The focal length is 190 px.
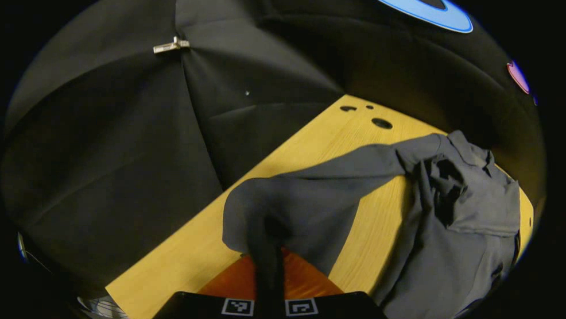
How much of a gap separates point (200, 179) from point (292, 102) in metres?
0.41

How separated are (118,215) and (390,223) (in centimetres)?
67.8

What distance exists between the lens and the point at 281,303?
63 millimetres

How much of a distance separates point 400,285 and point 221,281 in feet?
0.57

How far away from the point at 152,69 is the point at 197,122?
238mm

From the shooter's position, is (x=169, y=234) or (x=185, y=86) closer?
(x=185, y=86)

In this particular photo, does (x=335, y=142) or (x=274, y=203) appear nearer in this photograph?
(x=274, y=203)

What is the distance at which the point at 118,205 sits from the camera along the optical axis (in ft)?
1.21

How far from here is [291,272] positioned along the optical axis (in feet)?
0.33

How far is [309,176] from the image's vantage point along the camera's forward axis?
0.24 meters

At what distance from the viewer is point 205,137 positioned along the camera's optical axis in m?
0.52

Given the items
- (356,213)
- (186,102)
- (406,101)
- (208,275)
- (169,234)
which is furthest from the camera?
(169,234)

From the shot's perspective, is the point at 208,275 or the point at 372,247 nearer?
the point at 208,275

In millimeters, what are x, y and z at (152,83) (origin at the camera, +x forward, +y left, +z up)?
(361, 345, 243)

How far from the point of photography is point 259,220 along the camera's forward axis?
175 millimetres

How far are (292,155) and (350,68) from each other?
343mm

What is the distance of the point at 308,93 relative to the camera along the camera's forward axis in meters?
0.52

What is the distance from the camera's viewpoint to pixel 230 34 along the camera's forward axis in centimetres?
37.2

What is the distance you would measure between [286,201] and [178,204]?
1.656 ft

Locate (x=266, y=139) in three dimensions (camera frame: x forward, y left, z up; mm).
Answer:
(587, 52, 72)

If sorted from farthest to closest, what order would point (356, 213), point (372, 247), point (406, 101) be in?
1. point (406, 101)
2. point (356, 213)
3. point (372, 247)

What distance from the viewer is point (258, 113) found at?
53.4 cm

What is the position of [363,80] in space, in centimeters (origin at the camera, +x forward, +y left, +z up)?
(43.4, -22.7, 25.0)
